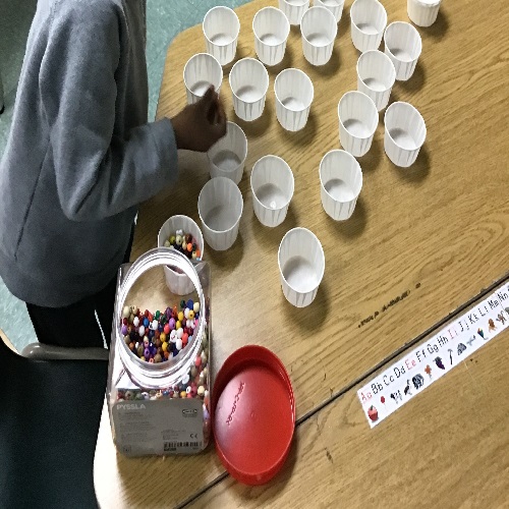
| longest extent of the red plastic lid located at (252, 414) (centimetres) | 10.0 |
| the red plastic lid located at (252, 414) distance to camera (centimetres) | 70.1 |
